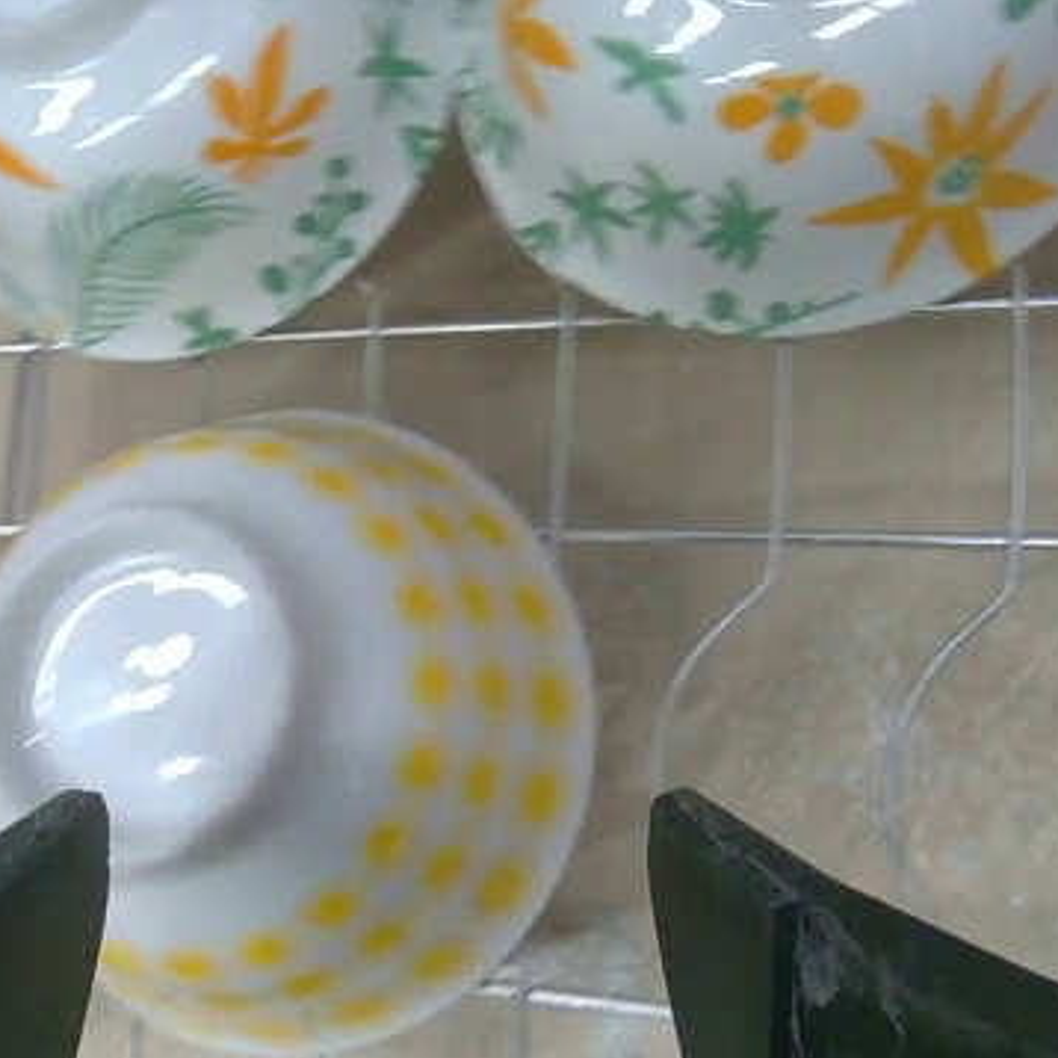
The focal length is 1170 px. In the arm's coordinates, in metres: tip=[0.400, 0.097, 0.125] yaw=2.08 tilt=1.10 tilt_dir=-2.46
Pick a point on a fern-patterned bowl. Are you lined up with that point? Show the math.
Fern-patterned bowl: at (166, 149)
Going straight down, the gripper lands at: (434, 830)
Offset right in the picture ≈ -0.043 m
Offset up in the picture ≈ 0.117 m
Picture right, in the arm's axes = (cos(yaw), sin(yaw)) = (cos(2.08), sin(2.08)) = (-0.487, 0.873)
Picture up, in the arm's axes = (-sin(yaw), cos(yaw)) = (-0.873, -0.487)
Move = offset right × picture right + offset up × picture up = -0.043 × (-0.487, 0.873) + 0.117 × (-0.873, -0.487) = (-0.081, -0.095) m
New position = tip + move = (0.400, 0.097) + (-0.081, -0.095) = (0.319, 0.002) m
Length of the move = √((-0.081)² + (-0.095)²) = 0.125 m
Lined up (within 0.02 m)? 0.125 ≥ 0.02, so no
